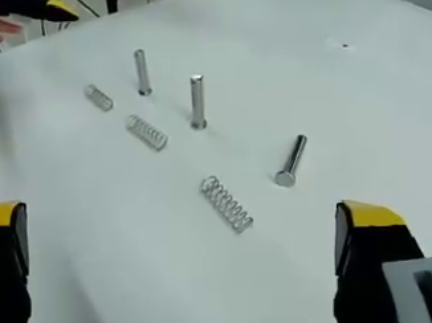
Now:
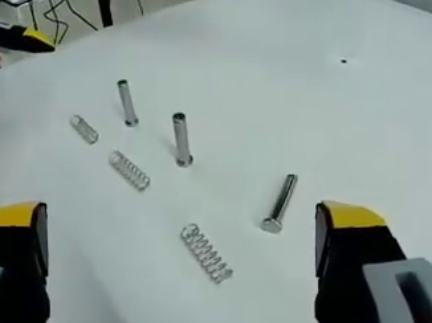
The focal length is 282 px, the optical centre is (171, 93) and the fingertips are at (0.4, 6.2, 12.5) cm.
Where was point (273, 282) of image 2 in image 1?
[291, 230]
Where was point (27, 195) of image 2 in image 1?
[40, 159]
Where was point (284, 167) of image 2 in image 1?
[292, 130]
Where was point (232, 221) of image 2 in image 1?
[248, 175]
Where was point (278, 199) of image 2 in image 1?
[290, 155]
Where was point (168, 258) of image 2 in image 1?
[189, 210]
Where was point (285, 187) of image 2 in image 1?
[295, 145]
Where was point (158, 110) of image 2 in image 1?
[171, 82]
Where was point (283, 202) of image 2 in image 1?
[294, 158]
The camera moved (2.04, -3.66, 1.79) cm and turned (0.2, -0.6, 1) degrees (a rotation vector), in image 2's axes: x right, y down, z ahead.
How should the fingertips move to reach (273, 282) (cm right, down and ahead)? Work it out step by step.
Match in image 1: (291, 230)
Lens distortion: too large to triangulate
Depth ≈ 16.4 cm
Right of the camera ≈ 7.6 cm
Down from the camera ≈ 14.1 cm
Offset = (right, down, depth) - fingertips = (7.6, 14.1, 16.4) - (0.4, 6.2, 12.5) = (7.2, 7.9, 3.9) cm
If I closed now, would that point be between the fingertips? no
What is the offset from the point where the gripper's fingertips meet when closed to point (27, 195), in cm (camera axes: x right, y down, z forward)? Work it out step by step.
Match in image 1: (40, 159)
Lens distortion: too large to triangulate
Depth ≈ 26.0 cm
Right of the camera ≈ -15.5 cm
Down from the camera ≈ 11.0 cm
Offset = (right, down, depth) - fingertips = (-15.5, 11.0, 26.0) - (0.4, 6.2, 12.5) = (-15.9, 4.8, 13.5) cm
If I closed now, would that point be between the fingertips? no
